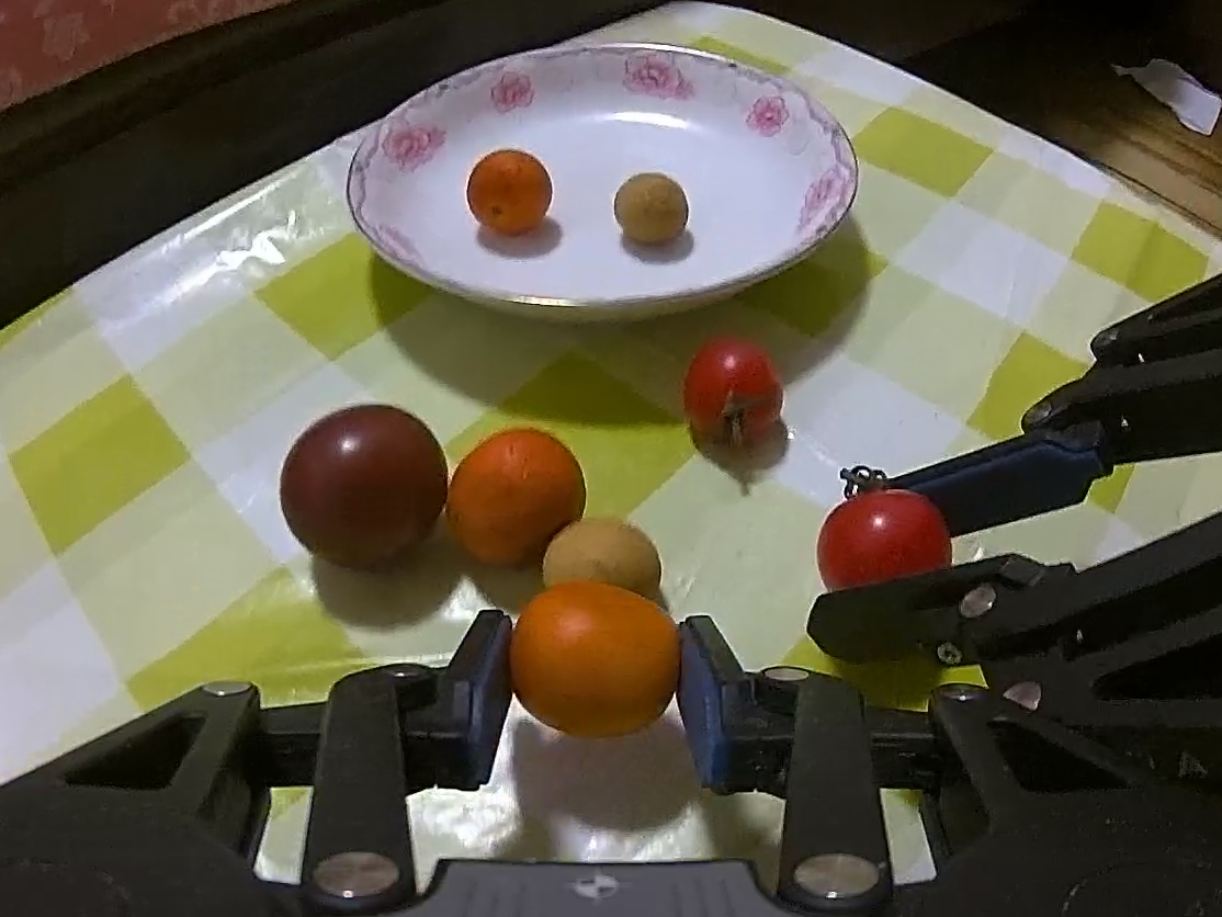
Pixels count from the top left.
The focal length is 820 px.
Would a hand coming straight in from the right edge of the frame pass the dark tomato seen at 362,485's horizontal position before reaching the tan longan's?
no

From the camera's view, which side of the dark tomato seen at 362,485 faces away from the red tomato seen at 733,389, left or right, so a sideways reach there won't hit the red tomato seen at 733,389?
left

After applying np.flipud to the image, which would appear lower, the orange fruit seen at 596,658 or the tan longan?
the tan longan

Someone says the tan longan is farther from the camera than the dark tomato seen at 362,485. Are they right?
yes

